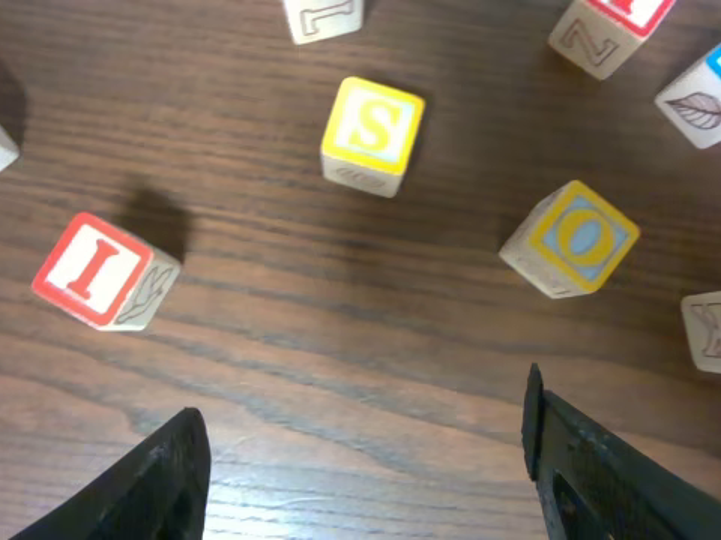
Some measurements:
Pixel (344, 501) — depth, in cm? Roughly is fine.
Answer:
~18 centimetres
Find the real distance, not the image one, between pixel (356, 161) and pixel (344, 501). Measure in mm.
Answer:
~124 millimetres
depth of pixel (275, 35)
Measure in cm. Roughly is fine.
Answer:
~20 centimetres
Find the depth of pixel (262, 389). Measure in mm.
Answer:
~184 millimetres
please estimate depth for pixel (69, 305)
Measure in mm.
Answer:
~156 millimetres
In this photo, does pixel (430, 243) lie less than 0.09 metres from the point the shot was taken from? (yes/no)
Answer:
no
